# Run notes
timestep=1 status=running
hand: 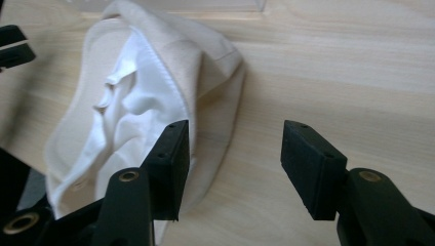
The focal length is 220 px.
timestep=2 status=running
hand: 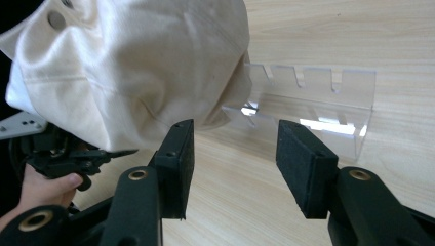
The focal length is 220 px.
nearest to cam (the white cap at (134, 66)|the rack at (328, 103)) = The white cap
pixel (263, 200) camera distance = 26.3 cm
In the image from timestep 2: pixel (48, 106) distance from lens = 18.3 cm
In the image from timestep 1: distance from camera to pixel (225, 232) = 19.3 cm
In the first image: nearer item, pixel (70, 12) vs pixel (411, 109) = Pixel (411, 109)
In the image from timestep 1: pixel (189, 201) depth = 20.0 cm
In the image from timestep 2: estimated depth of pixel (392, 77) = 25.0 cm
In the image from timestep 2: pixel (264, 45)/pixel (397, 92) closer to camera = Pixel (397, 92)
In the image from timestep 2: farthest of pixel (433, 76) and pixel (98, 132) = Pixel (433, 76)
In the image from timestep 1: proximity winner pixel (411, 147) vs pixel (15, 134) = Pixel (411, 147)
